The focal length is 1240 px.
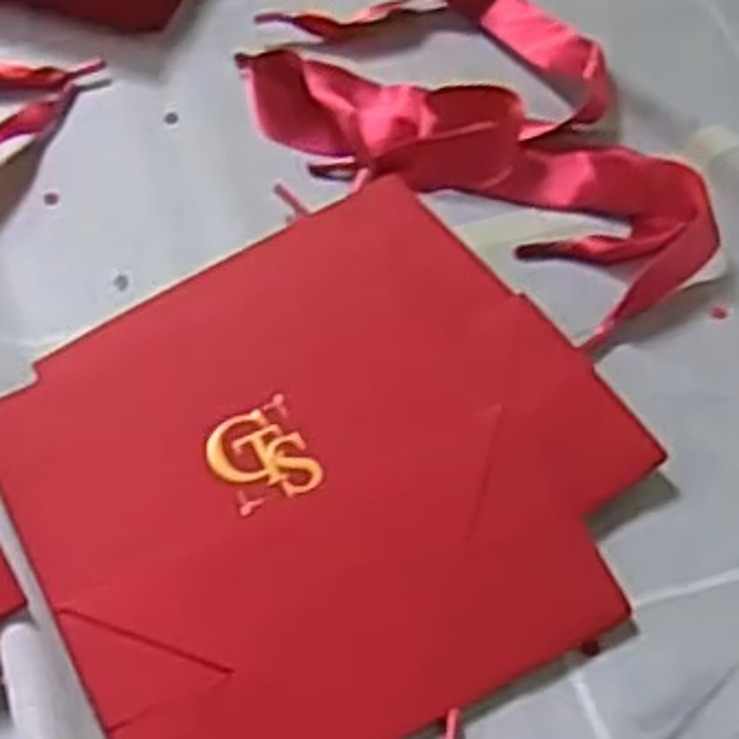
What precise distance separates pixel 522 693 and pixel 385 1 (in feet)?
0.988

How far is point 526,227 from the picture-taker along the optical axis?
0.443 meters

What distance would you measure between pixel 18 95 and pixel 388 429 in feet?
0.724

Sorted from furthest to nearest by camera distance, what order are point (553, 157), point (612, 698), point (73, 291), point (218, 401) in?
1. point (553, 157)
2. point (73, 291)
3. point (218, 401)
4. point (612, 698)

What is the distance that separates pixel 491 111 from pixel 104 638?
0.800ft

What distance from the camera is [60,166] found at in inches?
18.02

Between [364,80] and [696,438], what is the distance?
0.196 metres

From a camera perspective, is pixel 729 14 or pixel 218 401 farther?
pixel 729 14

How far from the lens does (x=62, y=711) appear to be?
309 mm

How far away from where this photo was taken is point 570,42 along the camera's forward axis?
0.489 metres

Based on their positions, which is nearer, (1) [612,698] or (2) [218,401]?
(1) [612,698]

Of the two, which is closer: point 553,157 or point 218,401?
point 218,401

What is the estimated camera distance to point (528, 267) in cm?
42.7

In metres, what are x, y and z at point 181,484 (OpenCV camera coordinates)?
(-0.053, 0.032, 0.348)

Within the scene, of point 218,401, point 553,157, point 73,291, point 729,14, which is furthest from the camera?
point 729,14

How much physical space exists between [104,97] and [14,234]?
0.080 meters

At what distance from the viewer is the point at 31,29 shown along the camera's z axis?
514 mm

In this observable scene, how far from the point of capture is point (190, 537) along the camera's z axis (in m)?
0.338

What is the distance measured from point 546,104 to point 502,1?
0.060 meters

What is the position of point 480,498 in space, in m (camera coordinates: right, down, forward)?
(0.031, 0.036, 0.344)

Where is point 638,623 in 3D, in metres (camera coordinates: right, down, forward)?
(0.075, 0.071, 0.343)

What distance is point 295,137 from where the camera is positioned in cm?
46.3

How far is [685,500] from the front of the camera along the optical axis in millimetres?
372
